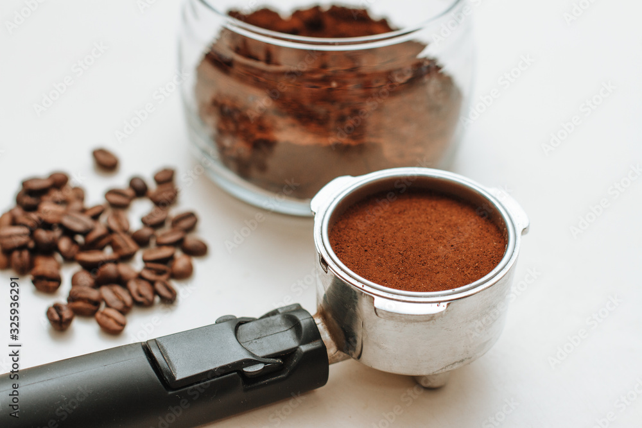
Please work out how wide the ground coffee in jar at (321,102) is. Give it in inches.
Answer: 3.1 inches
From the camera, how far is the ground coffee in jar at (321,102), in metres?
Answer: Roughly 0.279 metres.
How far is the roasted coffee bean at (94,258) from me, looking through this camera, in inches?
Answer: Roughly 10.9 inches from the viewpoint.
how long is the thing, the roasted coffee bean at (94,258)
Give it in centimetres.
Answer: 1.2 centimetres or so.
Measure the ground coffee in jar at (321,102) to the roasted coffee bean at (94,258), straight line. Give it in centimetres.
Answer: Around 7.9 centimetres.
